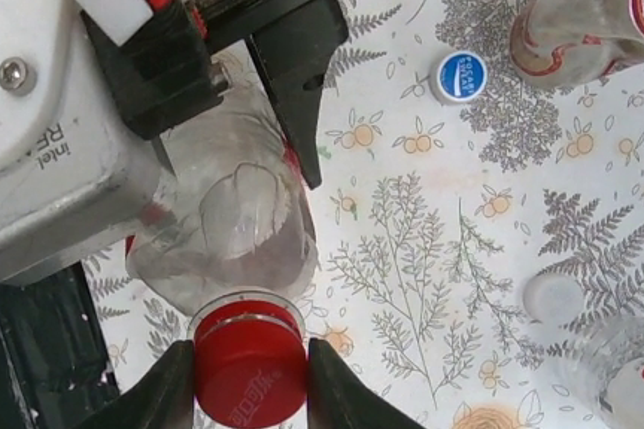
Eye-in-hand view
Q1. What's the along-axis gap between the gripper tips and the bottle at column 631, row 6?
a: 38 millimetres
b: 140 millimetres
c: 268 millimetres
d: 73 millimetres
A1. b: 140 millimetres

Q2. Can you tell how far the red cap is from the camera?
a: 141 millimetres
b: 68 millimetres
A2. a: 141 millimetres

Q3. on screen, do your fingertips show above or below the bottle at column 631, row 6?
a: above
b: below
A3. b: below

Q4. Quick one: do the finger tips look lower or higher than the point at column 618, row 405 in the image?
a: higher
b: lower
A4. a: higher

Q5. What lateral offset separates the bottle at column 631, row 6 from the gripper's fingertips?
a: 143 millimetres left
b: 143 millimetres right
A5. b: 143 millimetres right

